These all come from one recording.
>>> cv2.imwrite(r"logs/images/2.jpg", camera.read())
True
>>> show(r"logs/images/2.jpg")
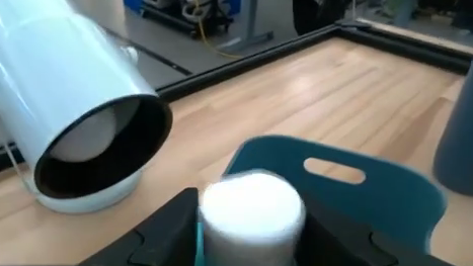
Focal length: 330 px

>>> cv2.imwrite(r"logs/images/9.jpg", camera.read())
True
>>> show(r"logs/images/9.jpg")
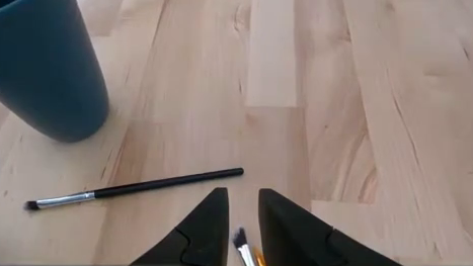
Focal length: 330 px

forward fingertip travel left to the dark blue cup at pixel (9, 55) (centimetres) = 8
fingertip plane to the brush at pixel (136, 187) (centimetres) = 11
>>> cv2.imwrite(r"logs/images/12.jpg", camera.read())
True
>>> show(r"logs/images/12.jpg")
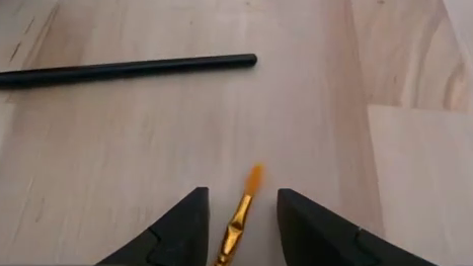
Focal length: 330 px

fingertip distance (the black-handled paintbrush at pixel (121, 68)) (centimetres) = 8
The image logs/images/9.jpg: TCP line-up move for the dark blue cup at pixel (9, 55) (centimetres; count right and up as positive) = -12, 4
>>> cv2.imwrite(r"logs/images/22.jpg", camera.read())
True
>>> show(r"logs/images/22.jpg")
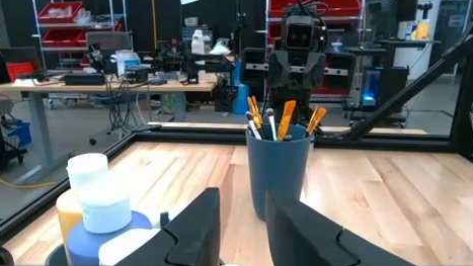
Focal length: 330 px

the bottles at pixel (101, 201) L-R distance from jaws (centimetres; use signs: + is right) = -9
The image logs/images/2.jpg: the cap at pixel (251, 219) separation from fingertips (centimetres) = 2
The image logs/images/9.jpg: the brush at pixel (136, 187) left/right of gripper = left
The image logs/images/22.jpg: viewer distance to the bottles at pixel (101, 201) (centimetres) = 23
